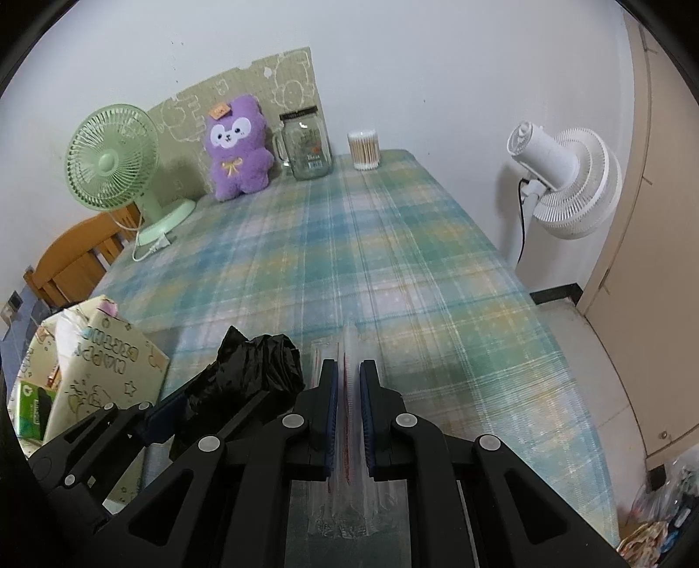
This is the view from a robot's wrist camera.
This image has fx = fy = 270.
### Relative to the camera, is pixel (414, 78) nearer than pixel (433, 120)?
yes

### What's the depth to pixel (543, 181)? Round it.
about 43 cm

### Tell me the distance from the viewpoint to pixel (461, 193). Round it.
about 63 cm

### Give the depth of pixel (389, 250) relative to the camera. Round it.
about 28 cm

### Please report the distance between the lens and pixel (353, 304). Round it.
about 23 cm

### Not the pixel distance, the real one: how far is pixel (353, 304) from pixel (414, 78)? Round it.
about 53 cm

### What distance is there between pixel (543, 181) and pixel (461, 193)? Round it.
about 24 cm

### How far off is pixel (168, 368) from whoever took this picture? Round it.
about 22 cm

